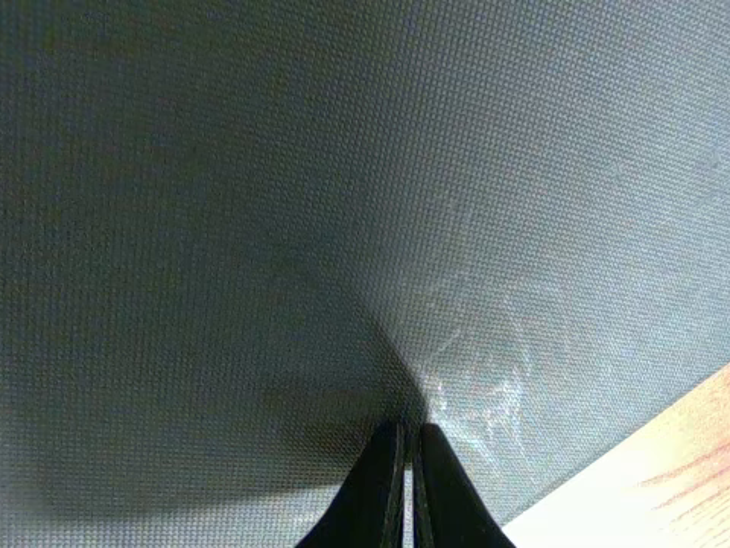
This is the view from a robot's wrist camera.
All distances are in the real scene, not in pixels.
The straight-line distance between the spot at pixel x=303, y=507 and the spot at pixel x=332, y=466 is 0.9cm.
The distance between the lens and the spot at pixel x=324, y=455 is 8.9cm.
A string stretched from the spot at pixel x=238, y=481 to the spot at pixel x=324, y=455 would measure 1.5cm.
Seen from the camera, the spot at pixel x=332, y=466 lies at a depth of 9.0cm.
The distance from the spot at pixel x=257, y=390 to the spot at pixel x=236, y=431 is 0.8cm.
In camera coordinates, the spot at pixel x=192, y=434 has a depth of 8.5cm.
The photo places the spot at pixel x=303, y=507 at a depth of 9.0cm.
